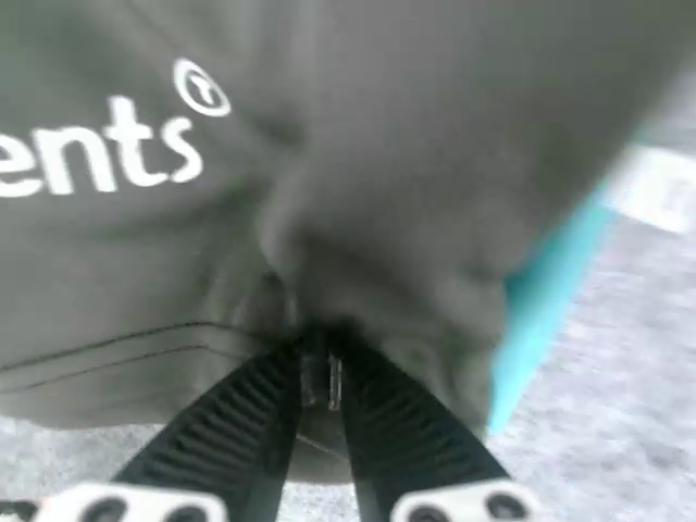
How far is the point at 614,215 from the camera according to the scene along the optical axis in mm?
146

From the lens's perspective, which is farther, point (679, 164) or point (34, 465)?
point (34, 465)

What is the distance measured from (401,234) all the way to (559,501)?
6.23 inches

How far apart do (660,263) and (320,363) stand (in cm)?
10.9

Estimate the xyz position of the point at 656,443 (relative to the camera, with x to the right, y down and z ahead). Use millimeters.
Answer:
(111, 68, 184)

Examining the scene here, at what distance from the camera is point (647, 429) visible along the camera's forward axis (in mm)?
182

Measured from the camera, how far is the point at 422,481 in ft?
0.273

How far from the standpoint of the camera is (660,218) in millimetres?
145

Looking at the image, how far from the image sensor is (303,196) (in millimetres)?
112

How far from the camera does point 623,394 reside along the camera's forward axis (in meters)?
0.175

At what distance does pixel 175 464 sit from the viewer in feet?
0.275

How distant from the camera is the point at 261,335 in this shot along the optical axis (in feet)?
0.421

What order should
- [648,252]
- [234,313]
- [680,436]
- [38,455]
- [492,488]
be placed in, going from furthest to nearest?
[38,455]
[680,436]
[648,252]
[234,313]
[492,488]

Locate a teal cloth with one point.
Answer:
[549, 295]

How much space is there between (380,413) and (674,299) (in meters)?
0.113

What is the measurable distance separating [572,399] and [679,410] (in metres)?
0.037

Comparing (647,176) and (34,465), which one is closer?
(647,176)

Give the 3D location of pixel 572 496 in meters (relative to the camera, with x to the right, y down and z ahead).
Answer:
(0.088, 0.097, 0.202)
